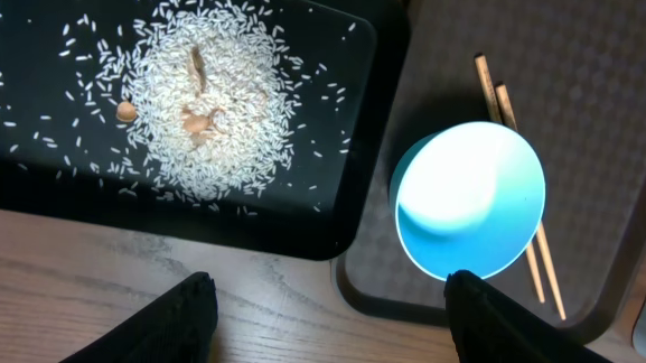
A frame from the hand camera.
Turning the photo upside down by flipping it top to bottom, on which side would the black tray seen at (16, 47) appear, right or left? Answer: left
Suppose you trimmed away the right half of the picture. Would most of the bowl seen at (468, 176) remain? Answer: no
